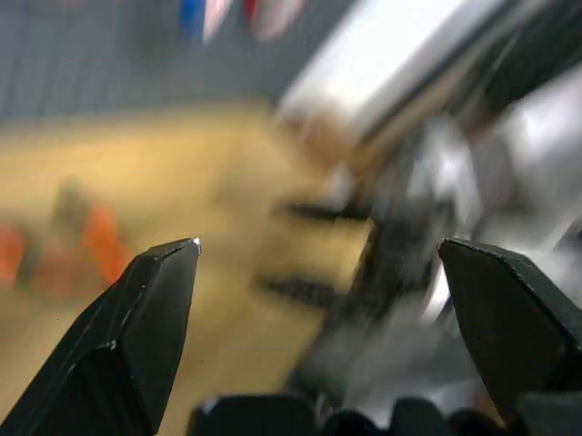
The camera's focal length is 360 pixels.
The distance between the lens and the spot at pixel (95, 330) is 6.1 centimetres.
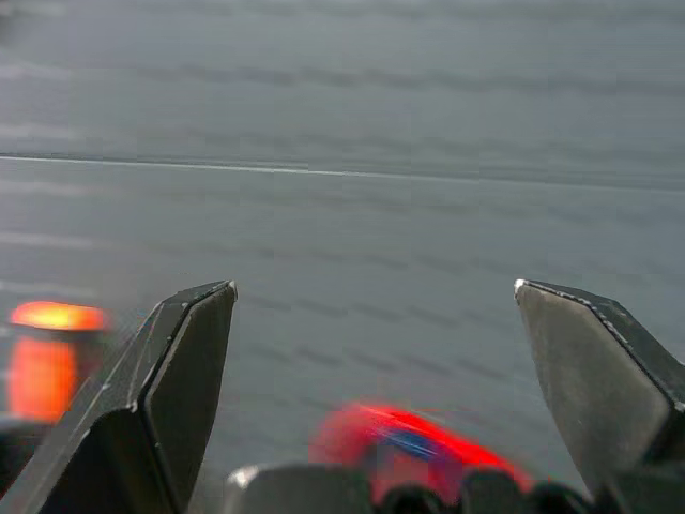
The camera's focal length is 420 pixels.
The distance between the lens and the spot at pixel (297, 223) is 18.2 centimetres.
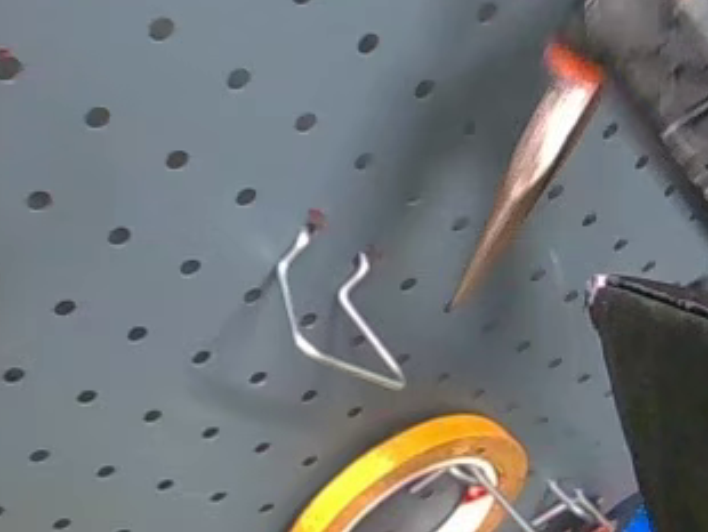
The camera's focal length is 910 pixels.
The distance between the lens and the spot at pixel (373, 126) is 23.3 centimetres.
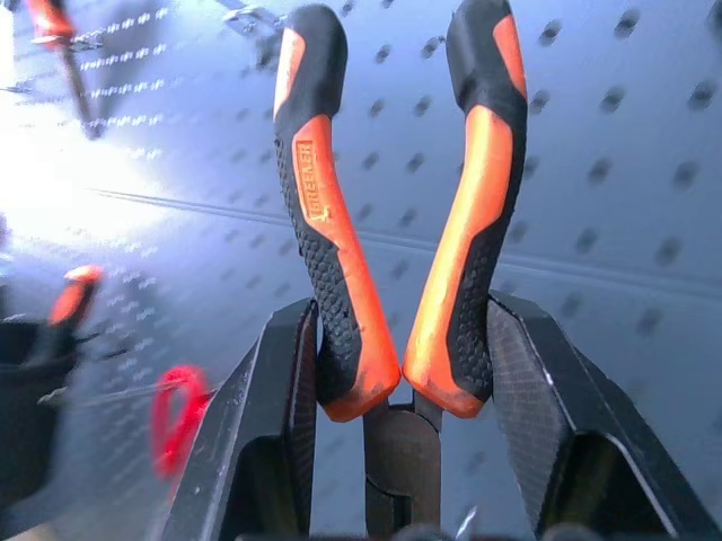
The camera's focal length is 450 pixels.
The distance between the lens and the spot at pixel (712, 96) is 12.3 centimetres.
